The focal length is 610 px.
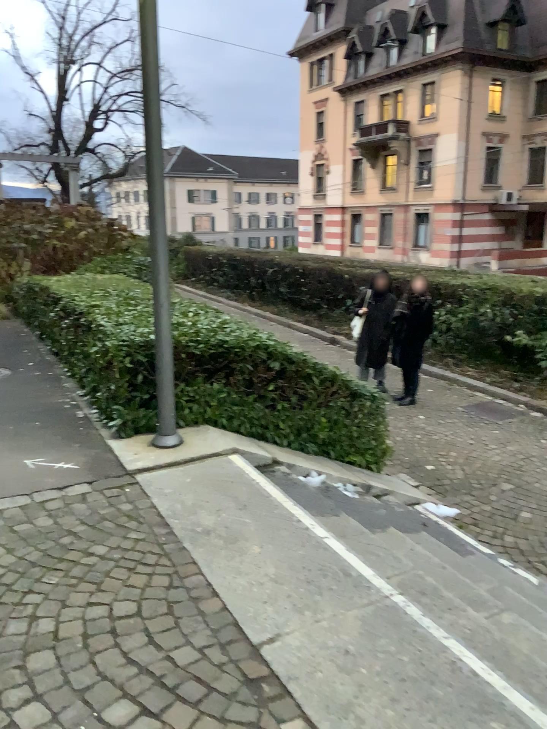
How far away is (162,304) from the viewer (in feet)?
12.7

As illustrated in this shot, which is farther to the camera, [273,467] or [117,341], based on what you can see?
[117,341]

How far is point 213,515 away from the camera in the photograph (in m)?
3.21

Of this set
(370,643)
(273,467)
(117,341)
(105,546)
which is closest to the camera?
(370,643)

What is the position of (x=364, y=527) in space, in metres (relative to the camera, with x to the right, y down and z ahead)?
(0.53, 0.98, 3.48)

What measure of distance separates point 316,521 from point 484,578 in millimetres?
995

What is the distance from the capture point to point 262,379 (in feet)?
15.8

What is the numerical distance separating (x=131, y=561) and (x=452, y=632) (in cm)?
142

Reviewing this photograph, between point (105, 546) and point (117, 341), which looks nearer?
point (105, 546)

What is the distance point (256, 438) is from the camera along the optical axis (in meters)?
4.59

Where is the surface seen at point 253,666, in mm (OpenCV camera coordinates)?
(-67, 1106, 2160)

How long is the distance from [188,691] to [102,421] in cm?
266

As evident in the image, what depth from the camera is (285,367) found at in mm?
4824

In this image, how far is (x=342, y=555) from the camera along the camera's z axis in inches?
111

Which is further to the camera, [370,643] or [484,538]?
[484,538]

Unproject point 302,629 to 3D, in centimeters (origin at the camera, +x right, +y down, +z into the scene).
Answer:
(11, 106, 235)

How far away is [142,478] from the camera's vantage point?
365 centimetres

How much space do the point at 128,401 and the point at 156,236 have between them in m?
1.36

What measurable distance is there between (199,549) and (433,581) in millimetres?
1113

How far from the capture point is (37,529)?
3027 mm

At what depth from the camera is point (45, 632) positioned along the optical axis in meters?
2.30

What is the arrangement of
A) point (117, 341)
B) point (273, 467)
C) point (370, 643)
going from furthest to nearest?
1. point (117, 341)
2. point (273, 467)
3. point (370, 643)

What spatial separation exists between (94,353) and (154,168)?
1.60 metres
